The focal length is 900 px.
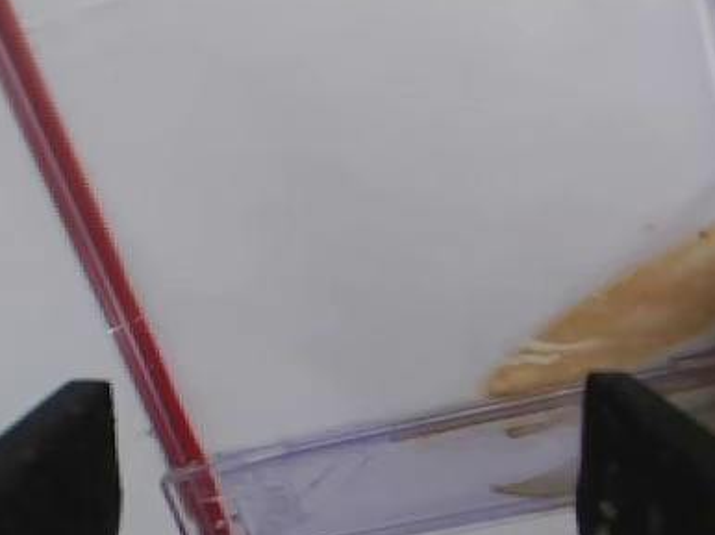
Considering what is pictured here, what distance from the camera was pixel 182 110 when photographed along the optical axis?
0.222 m

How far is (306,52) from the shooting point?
0.700 feet

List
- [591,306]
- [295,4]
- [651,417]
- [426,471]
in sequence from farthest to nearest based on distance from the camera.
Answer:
[426,471]
[591,306]
[295,4]
[651,417]

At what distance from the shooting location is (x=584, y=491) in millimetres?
119

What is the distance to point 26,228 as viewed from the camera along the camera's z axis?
0.238 m

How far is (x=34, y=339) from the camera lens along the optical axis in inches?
9.86

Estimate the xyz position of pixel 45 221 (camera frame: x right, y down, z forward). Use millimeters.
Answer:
(-82, -12, 237)

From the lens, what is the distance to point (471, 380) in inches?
9.52

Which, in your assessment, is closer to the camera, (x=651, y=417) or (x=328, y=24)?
(x=651, y=417)

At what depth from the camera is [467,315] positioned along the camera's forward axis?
0.235 meters

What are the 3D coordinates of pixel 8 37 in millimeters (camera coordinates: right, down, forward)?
(-85, -56, 219)

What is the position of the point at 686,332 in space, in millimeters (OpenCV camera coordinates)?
(82, 16, 230)

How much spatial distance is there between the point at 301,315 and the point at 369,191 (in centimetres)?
3.9

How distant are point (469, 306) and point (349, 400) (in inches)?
1.69

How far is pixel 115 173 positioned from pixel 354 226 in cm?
6.2

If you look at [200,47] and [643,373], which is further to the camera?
[643,373]

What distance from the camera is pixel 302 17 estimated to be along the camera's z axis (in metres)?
0.210

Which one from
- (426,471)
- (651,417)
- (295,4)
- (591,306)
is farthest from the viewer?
(426,471)

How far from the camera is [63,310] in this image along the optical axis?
24.6 centimetres

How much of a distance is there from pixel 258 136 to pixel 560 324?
90 millimetres

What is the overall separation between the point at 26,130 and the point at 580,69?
0.137 m

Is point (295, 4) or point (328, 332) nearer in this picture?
point (295, 4)

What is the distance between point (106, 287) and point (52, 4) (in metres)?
0.074
